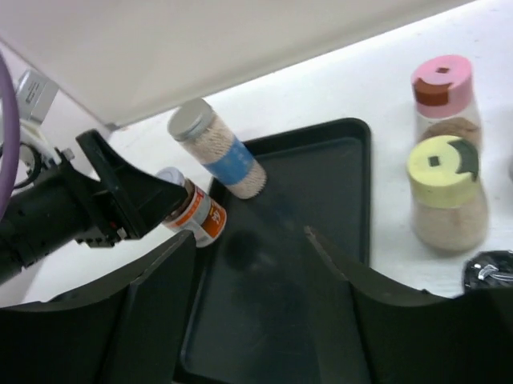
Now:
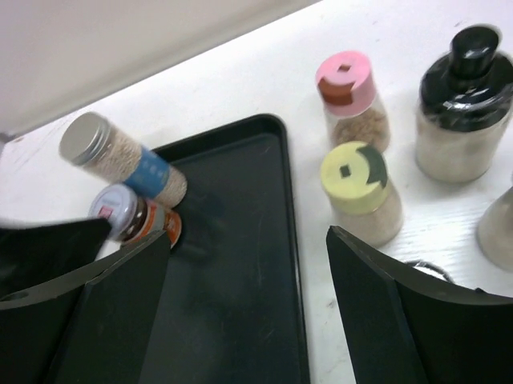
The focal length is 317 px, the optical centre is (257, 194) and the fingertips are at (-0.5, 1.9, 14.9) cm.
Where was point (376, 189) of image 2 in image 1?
[466, 180]
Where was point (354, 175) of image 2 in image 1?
[443, 165]
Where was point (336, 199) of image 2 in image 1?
[421, 186]
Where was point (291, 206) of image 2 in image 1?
[367, 205]
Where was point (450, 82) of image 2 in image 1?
out of view
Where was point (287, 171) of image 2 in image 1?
[367, 173]
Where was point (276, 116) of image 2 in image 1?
[362, 121]
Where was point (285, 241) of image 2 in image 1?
[357, 237]
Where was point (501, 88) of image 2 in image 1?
out of view
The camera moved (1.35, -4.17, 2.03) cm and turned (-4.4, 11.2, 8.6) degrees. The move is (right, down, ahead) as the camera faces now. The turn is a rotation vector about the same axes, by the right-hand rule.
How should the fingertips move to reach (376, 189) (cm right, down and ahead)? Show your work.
Same point in image 1: (466, 180)
Lens distortion: small
Without the rotation = (466, 180) rotated by (4.4, -11.2, -8.6) degrees = (382, 134)
Parallax in y = 134 - 189 = -55 px
Pixels from centre = 134 - 194 = -60 px
Depth = (focal length * move down - pixels from centre * move ahead) / parallax = (317 * (-4.17) - (-60) * 2.03) / (-55) = (-1321.89 - (-121.8)) / (-55) = -1200.09 / (-55) = 21.8 cm
Right of the camera = (x - centre x) * depth / focal length = (376 - 257) * 21.8 / 317 = 8.2 cm
Down from the camera = (y - centre y) * depth / focal length = (189 - 194) * 21.8 / 317 = -0.3 cm
Offset = (right, down, depth) - fingertips = (8.2, -0.3, 21.8) - (-0.5, 1.9, 14.9) = (8.7, -2.2, 6.9) cm
Between the fingers? no
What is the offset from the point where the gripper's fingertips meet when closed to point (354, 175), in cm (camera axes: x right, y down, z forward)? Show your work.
Same point in image 1: (443, 165)
Lens distortion: small
Without the rotation = (443, 165) rotated by (4.4, -11.2, -8.6) degrees = (362, 123)
Parallax in y = 123 - 175 = -52 px
Pixels from centre = 123 - 194 = -71 px
Depth = (focal length * move down - pixels from centre * move ahead) / parallax = (317 * (-4.17) - (-71) * 2.03) / (-52) = (-1321.89 - (-144.13)) / (-52) = -1177.76 / (-52) = 22.6 cm
Right of the camera = (x - centre x) * depth / focal length = (354 - 257) * 22.6 / 317 = 6.9 cm
Down from the camera = (y - centre y) * depth / focal length = (175 - 194) * 22.6 / 317 = -1.4 cm
Offset = (right, down, depth) - fingertips = (6.9, -1.4, 22.6) - (-0.5, 1.9, 14.9) = (7.4, -3.3, 7.7) cm
Between the fingers? no
